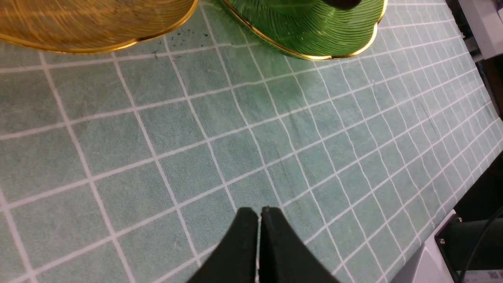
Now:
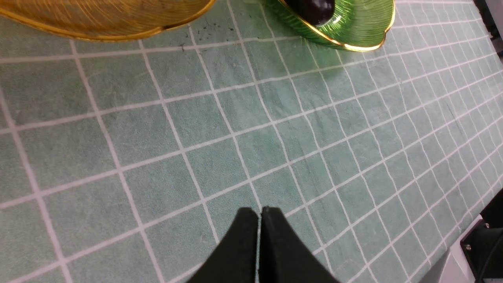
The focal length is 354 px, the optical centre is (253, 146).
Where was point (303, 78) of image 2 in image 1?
[278, 82]
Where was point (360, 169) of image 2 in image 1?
[335, 169]
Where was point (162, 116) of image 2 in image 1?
[134, 124]
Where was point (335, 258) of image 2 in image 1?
hidden
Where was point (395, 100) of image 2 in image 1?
[369, 101]
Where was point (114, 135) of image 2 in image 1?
[85, 144]
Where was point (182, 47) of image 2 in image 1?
[155, 54]
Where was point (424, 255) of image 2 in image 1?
[399, 250]
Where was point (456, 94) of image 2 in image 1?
[430, 93]
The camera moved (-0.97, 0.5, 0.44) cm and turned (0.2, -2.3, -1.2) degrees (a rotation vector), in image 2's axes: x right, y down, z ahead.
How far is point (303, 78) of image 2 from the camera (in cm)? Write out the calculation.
Same point in image 1: (278, 82)
Lens distortion: small
Without the rotation = (278, 82) rotated by (-0.2, 2.3, 1.2) degrees = (294, 84)
Shift in x = 294 - 303 = -9 px, too small to triangulate
Estimated depth ≈ 36.5 cm
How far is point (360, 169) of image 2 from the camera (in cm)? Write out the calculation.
Same point in image 1: (335, 169)
Lens distortion: small
Without the rotation = (335, 169) rotated by (-0.2, 2.3, 1.2) degrees = (350, 172)
Shift in x = 350 - 360 = -10 px
Pixels from centre = 350 - 253 = 97 px
Depth = (focal length · move right - pixels from centre · move ahead) / shift = (354 · (-0.97) - 97 · 0.44) / (-10) = (-343.38 - 42.68) / (-10) = -386.06 / (-10) = 38.6 cm
